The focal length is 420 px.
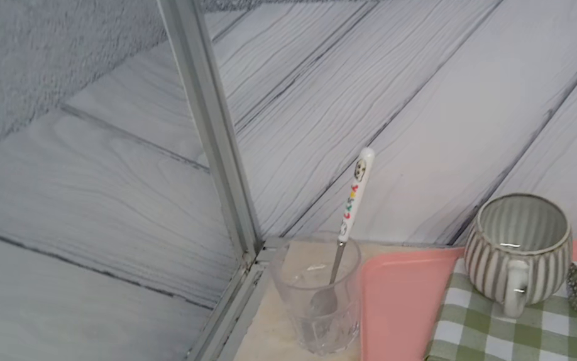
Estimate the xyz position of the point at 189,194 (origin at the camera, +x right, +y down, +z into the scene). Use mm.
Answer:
(-110, 21, 525)

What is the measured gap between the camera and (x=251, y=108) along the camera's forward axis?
0.49 meters

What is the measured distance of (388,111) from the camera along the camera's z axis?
446 millimetres

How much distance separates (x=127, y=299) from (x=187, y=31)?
0.25 m

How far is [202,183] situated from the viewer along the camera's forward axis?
54.5 centimetres

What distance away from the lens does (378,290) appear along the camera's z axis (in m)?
0.45

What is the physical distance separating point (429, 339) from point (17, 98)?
369 millimetres

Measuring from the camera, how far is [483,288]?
37.2 centimetres

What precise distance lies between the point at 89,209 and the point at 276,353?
204mm

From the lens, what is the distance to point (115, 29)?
446mm

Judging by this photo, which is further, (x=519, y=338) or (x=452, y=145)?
(x=452, y=145)

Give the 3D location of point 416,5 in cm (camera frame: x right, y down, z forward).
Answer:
(11.9, -14.2, 40.8)

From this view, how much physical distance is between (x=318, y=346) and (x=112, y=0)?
344 mm

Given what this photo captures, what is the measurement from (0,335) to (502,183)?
1.504 ft

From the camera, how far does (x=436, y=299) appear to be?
0.42 m

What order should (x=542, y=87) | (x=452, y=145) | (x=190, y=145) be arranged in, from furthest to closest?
(x=190, y=145) → (x=452, y=145) → (x=542, y=87)

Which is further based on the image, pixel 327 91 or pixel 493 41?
pixel 327 91

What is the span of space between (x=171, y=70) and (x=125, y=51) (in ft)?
0.19

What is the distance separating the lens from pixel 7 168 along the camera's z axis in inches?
13.35

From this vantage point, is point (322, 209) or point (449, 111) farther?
point (322, 209)

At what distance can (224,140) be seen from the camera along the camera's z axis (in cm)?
50.5

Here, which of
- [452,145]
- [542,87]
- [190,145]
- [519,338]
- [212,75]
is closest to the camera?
[519,338]

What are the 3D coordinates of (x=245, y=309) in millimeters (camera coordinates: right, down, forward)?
(-47, 138, 474)
